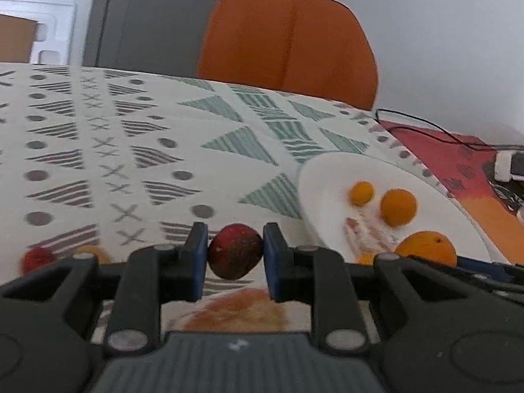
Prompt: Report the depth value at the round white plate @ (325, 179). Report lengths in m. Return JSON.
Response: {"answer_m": 0.339}

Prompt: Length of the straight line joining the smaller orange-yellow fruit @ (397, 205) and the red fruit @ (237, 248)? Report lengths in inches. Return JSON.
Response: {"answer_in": 9.8}

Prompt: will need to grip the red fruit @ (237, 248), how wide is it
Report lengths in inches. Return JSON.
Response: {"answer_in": 0.9}

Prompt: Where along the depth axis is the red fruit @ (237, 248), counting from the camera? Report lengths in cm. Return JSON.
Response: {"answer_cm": 13.0}

